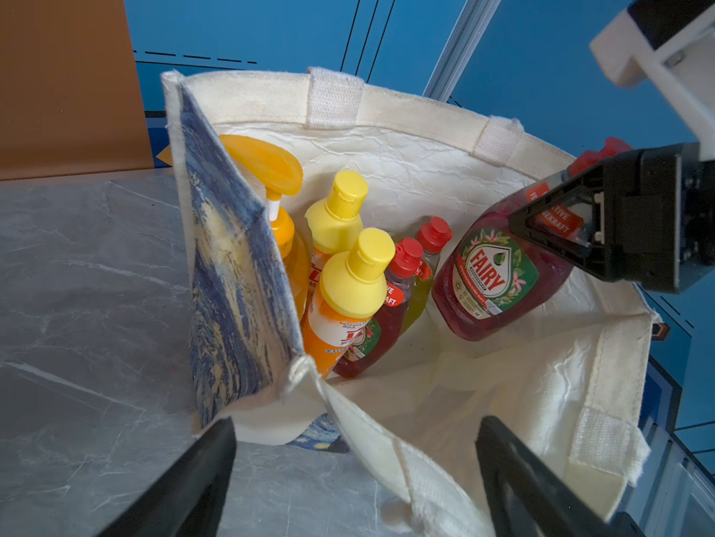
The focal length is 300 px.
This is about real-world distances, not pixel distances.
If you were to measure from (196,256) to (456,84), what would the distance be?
2.351 feet

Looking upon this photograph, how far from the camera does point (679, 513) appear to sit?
1.507 feet

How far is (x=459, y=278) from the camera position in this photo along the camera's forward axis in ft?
0.966

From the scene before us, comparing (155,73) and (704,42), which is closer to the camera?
(704,42)

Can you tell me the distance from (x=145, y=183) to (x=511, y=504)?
0.553 meters

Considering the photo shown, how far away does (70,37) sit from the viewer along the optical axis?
1.107 feet

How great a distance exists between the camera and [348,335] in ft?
0.824

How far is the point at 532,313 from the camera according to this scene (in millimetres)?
297

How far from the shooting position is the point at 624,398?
0.679 ft

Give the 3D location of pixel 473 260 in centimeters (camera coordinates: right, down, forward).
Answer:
(10.8, -0.7, 27.8)

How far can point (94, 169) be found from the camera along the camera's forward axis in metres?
0.454

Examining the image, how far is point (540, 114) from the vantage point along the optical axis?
57.1cm

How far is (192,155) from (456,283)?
243 mm

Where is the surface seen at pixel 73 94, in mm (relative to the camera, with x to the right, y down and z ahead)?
(-355, -204, 375)

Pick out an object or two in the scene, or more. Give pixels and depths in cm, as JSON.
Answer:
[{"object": "big orange pump bottle", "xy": [264, 166], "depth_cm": 16.8}]

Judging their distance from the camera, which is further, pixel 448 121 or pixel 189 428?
pixel 189 428

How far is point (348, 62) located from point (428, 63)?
0.684 ft

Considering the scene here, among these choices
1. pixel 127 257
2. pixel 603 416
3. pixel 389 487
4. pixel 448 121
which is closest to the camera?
pixel 389 487
